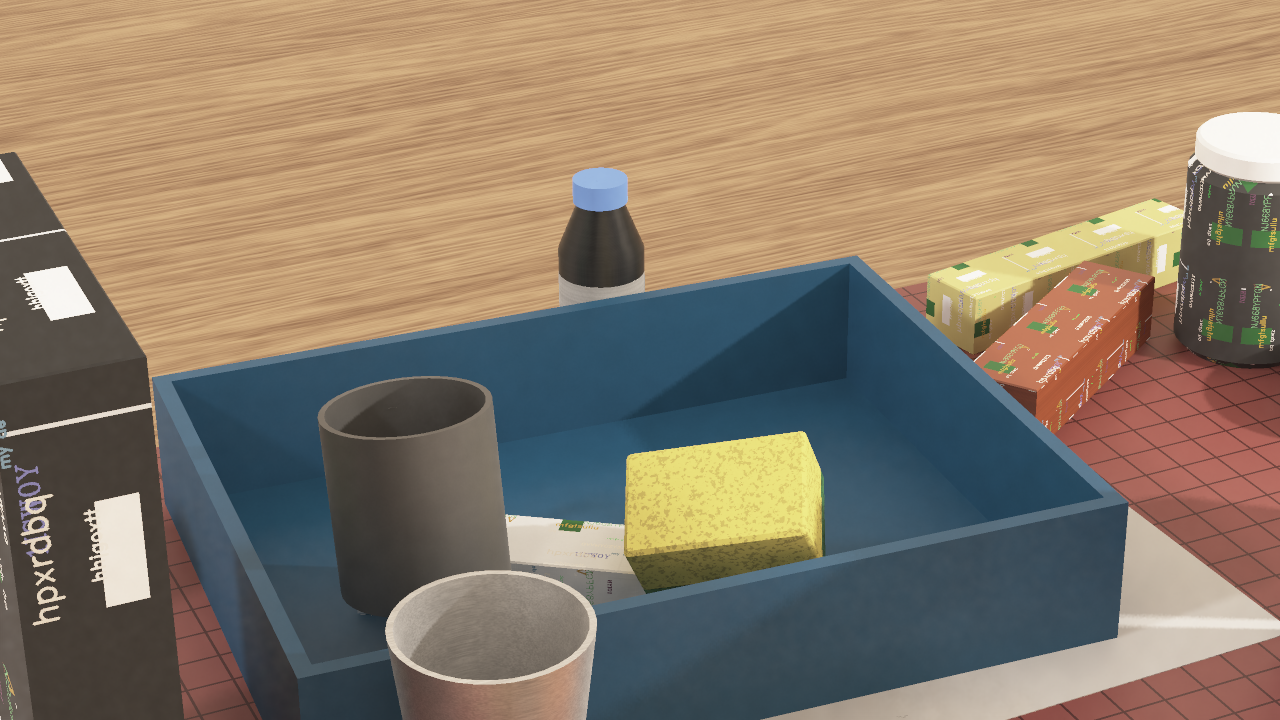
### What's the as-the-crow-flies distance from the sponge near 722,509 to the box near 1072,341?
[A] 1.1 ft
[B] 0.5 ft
A

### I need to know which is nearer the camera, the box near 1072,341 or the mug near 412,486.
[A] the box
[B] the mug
B

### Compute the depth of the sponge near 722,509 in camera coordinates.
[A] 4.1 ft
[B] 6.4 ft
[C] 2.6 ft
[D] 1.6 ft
A

